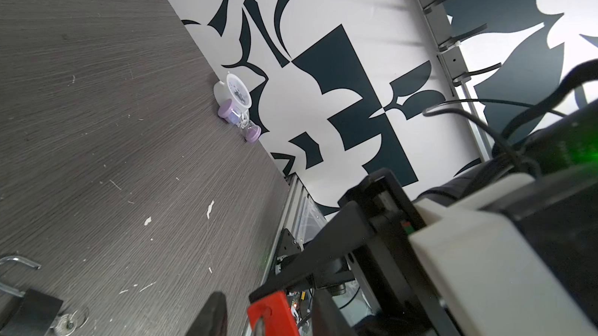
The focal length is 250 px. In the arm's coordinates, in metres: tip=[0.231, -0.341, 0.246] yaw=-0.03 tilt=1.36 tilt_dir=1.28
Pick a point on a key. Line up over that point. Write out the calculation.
Key: pixel (67, 324)
Spot straight below the gripper: (264, 308)
Offset right in the image ≈ 0.005 m (measured in the arm's xy plane; from this camera angle, the point appears left of the landing spot)
Offset up in the image ≈ 0.031 m (measured in the arm's xy plane; from this camera angle, the point appears below the landing spot)
Image right, in the arm's axes = (cos(yaw), sin(yaw)) = (cos(-0.03), sin(-0.03)) = (1.000, -0.030)
Image up, in the arm's axes = (-sin(yaw), cos(yaw)) = (0.030, 1.000)
Move = offset right * image right + offset up * image up = 0.005 * (1.000, -0.030) + 0.031 * (0.030, 1.000) = (0.006, 0.031) m
New position = tip + move = (0.231, -0.341) + (0.006, 0.031) = (0.237, -0.310) m
Length of the move = sqrt(0.006^2 + 0.031^2) = 0.032 m
Already lined up (within 0.02 m)? 0.032 >= 0.02, so no
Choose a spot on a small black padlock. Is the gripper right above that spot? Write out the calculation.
Small black padlock: pixel (30, 315)
Spot straight below the gripper: (264, 308)
Offset right in the image ≈ -0.026 m
Offset up in the image ≈ 0.031 m (measured in the arm's xy plane; from this camera angle, the point appears below the landing spot)
Image right, in the arm's axes = (cos(yaw), sin(yaw)) = (cos(-0.03), sin(-0.03)) = (1.000, -0.030)
Image up, in the arm's axes = (-sin(yaw), cos(yaw)) = (0.030, 1.000)
Move = offset right * image right + offset up * image up = -0.026 * (1.000, -0.030) + 0.031 * (0.030, 1.000) = (-0.025, 0.032) m
New position = tip + move = (0.231, -0.341) + (-0.025, 0.032) = (0.206, -0.309) m
Length of the move = sqrt((-0.025)^2 + 0.032^2) = 0.041 m
Lined up (within 0.02 m)? 0.041 >= 0.02, so no
